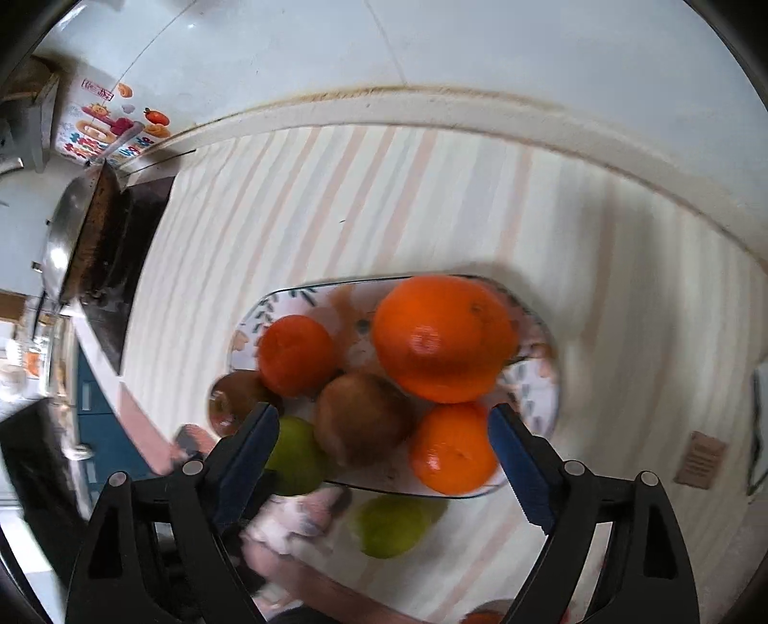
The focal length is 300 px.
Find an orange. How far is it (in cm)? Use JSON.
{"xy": [444, 336], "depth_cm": 14.2}
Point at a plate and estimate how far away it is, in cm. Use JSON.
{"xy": [342, 306], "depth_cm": 23.4}
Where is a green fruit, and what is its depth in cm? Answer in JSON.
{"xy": [300, 462], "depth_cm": 17.9}
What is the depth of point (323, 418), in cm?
17.3
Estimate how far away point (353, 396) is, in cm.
16.8
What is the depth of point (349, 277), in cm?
25.5
